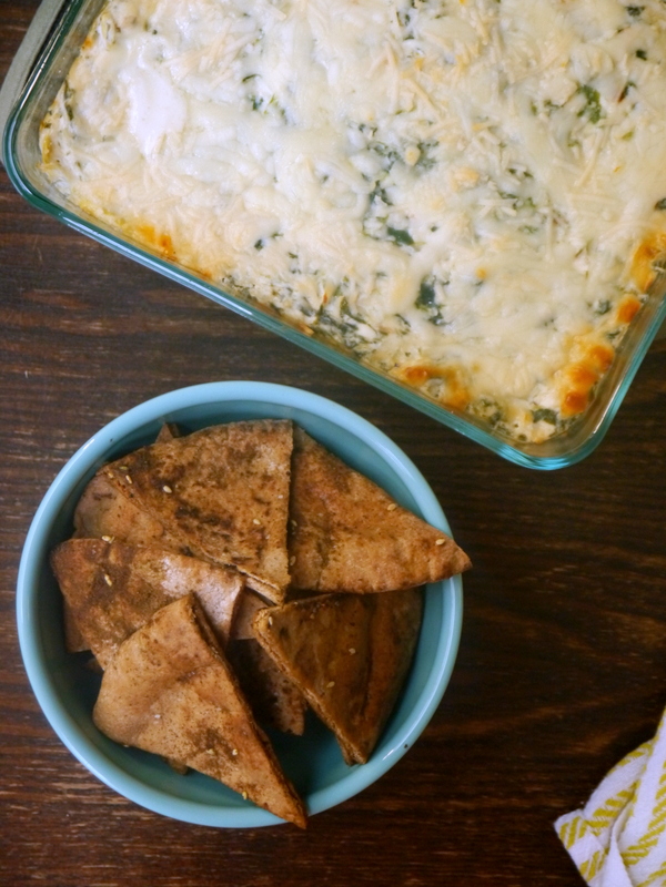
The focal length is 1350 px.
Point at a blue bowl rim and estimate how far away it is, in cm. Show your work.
Position in the image: (90, 464)
Edge pixels: (223, 826), (230, 384)
Apparent size = √((230 − 223)² + (826 − 384)²) = 442 px
Actual size ≈ 15.8 cm
Distance = focal length × actual size / apparent size = 1350 × 15.8 / 442 = 48.3 cm
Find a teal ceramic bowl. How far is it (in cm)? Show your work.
Position in the image: (296, 754)
Edge pixels: (167, 814), (293, 388)
Apparent size = √((293 − 167)² + (814 − 388)²) = 444 px
Actual size ≈ 16.1 cm
Distance = focal length × actual size / apparent size = 1350 × 16.1 / 444 = 49.0 cm
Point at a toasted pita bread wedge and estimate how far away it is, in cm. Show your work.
Position in the image: (191, 709)
Edge pixels: (127, 640), (302, 826)
Apparent size = √((302 − 127)² + (826 − 640)²) = 255 px
Actual size ≈ 9.0 cm
Distance = focal length × actual size / apparent size = 1350 × 9.0 / 255 = 47.6 cm
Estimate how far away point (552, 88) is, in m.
0.457
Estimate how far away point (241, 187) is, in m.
0.472
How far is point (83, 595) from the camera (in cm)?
48.3
